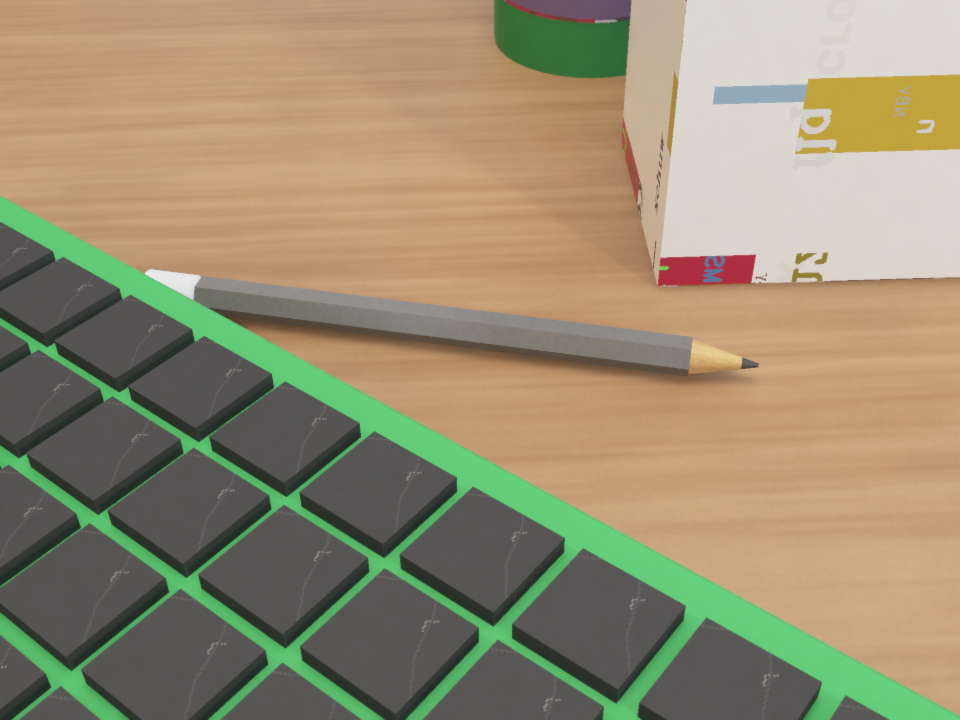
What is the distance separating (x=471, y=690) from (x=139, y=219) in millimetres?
151

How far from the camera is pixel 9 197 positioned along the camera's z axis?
0.263 metres

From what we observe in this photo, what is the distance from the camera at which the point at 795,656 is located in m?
0.150

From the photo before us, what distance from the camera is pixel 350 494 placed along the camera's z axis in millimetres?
169

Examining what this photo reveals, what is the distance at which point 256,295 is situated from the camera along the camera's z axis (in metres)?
0.223

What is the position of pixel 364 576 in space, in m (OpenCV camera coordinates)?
(-0.016, 0.029, 0.161)

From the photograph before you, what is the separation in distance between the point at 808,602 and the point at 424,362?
0.081 metres

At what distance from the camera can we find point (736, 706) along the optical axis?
141 millimetres

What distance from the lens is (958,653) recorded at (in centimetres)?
16.7

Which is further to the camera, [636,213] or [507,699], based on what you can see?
[636,213]

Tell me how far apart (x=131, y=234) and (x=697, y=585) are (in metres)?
0.149

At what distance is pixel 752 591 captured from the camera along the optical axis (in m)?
0.176

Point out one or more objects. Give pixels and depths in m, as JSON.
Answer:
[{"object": "pencil", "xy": [455, 326], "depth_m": 0.216}]

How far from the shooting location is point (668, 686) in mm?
144

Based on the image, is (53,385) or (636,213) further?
(636,213)

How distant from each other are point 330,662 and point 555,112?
0.178m

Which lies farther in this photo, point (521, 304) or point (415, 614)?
point (521, 304)

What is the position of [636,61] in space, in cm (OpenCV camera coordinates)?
(3.3, -6.3, 25.1)
